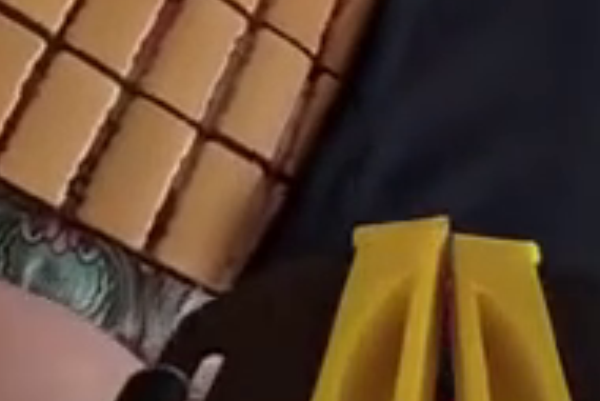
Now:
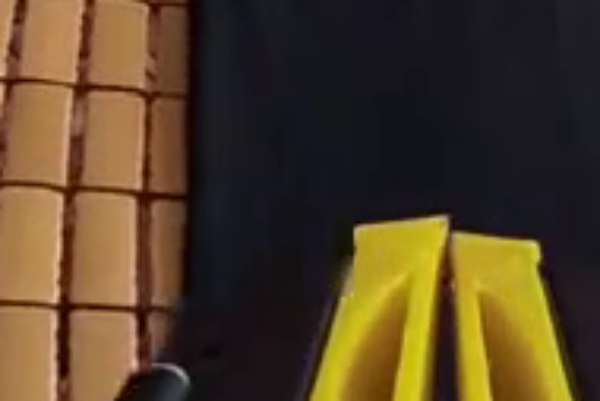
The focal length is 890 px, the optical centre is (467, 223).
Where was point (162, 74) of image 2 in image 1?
out of view
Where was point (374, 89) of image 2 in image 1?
out of view
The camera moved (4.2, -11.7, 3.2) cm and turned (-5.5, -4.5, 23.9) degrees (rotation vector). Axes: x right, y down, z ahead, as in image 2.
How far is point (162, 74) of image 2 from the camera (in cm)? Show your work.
Same point in image 1: out of view, so can't triangulate
Depth ≈ 29.4 cm
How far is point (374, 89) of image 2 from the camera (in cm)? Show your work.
Same point in image 1: out of view, so can't triangulate
Depth ≈ 32.3 cm
